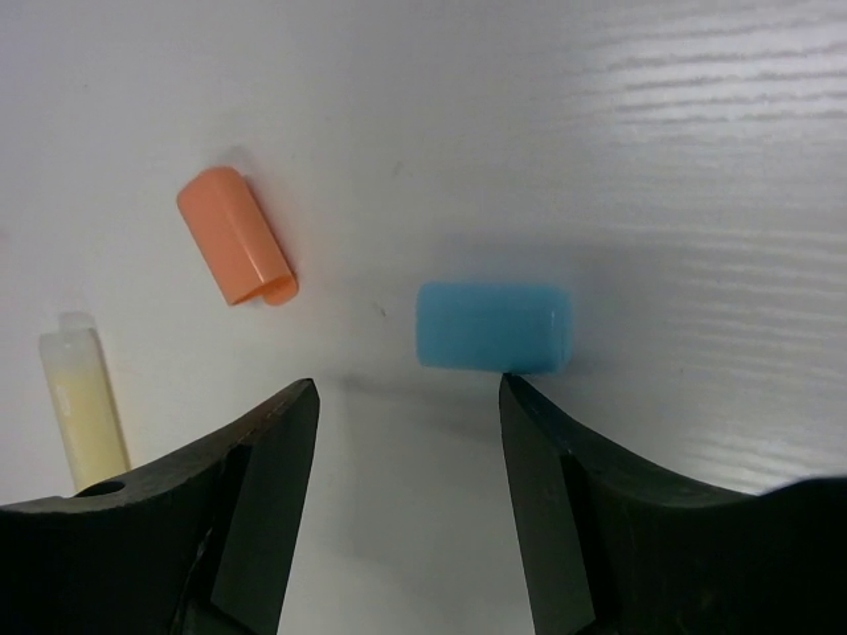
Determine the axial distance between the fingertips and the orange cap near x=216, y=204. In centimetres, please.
5 cm
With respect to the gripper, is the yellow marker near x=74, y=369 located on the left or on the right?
Left
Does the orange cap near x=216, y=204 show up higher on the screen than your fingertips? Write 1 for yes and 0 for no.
1
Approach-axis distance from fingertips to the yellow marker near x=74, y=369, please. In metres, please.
0.04 m
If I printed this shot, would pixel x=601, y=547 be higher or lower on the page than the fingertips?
Lower
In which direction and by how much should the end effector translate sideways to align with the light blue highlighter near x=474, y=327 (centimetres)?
2 cm right
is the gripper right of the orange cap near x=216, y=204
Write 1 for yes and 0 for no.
1
